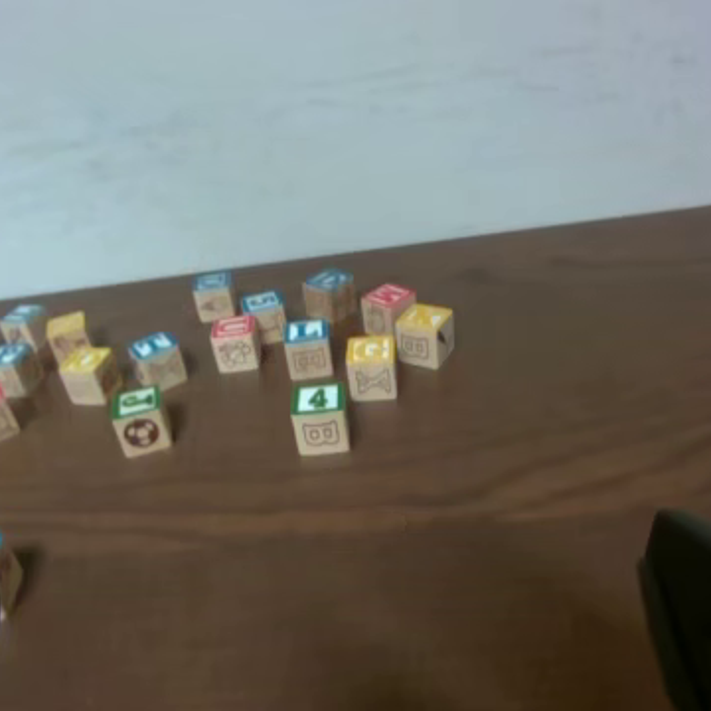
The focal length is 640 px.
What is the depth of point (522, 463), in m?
0.35
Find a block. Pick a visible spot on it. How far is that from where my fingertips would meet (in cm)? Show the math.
Where the fingertips would meet: pixel (298, 588), depth ≈ 9.5 cm
Block: pixel (320, 431), depth ≈ 37.0 cm
Ahead = object depth − fingertip depth = 37.0 − 9.5 = 27.5 cm
Right of the fingertips ≈ 1.2 cm
Down from the fingertips ≈ 1.1 cm
Straight-line distance = √(ahead² + right² + down²) = √(27.5² + 1.2² + 1.1²) = 27.5 cm
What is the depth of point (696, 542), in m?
0.08
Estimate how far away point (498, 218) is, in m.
0.60
